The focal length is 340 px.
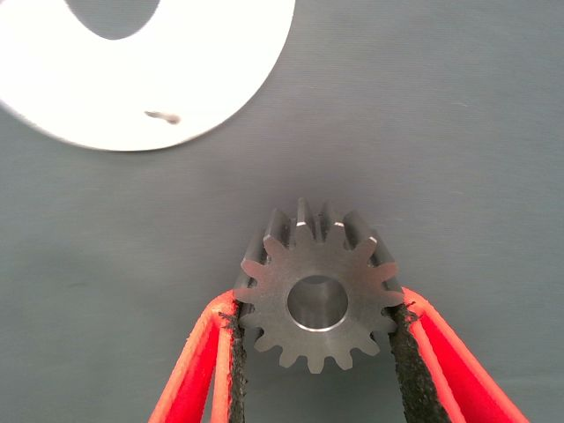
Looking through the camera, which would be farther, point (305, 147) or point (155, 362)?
point (155, 362)

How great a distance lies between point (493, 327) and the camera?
0.541 feet

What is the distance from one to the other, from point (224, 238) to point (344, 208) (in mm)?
57

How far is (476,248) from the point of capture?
0.515 feet

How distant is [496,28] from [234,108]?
11.4 cm

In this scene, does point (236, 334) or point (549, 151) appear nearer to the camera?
point (236, 334)

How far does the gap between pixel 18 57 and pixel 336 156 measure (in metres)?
0.140

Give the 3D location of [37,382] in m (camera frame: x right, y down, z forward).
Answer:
(-0.128, 0.085, 0.174)

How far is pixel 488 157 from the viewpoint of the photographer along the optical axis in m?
0.149

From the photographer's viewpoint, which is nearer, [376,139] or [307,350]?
[307,350]

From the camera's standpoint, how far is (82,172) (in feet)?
0.503

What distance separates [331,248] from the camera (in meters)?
0.078

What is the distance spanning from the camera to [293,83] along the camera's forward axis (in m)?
0.144

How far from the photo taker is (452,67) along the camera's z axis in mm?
142

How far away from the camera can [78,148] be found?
15.1 cm

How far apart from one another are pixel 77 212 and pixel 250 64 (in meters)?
0.104

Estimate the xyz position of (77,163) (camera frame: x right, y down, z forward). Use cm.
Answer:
(-9.4, -2.5, 15.3)
